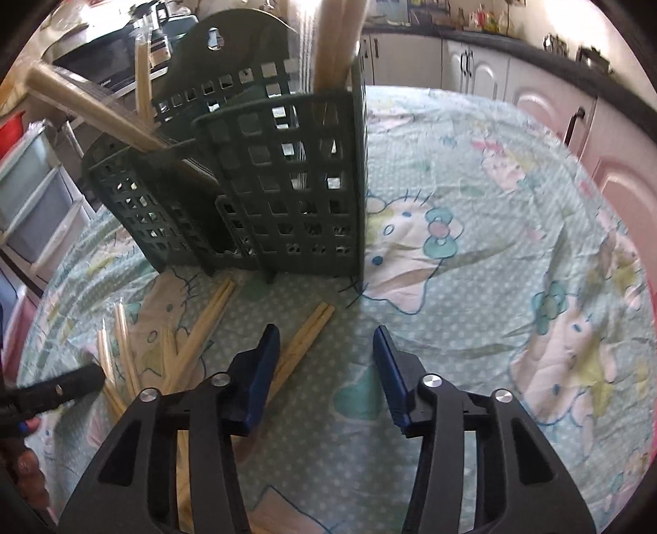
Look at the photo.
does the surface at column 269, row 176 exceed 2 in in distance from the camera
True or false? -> True
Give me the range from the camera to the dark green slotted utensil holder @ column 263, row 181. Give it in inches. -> 4.0
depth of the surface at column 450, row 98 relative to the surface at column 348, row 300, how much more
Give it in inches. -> 7.5
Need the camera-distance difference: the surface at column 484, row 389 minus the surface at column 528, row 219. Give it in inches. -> -2.3
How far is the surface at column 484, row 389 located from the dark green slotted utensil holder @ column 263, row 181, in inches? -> 5.7
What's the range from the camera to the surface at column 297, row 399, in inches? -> 4.4
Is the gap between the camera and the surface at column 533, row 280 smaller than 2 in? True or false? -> False
